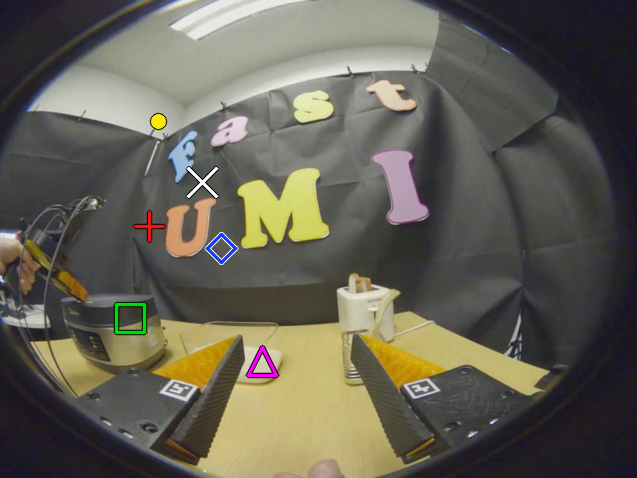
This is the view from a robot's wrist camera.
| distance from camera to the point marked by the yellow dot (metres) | 1.404 |
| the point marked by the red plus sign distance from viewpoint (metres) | 0.957 |
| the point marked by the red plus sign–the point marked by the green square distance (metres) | 0.907 |
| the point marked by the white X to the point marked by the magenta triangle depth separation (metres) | 0.567 |
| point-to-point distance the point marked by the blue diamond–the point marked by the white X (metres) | 0.425 |
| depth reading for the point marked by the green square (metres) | 0.294 |
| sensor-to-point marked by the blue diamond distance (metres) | 0.842 |
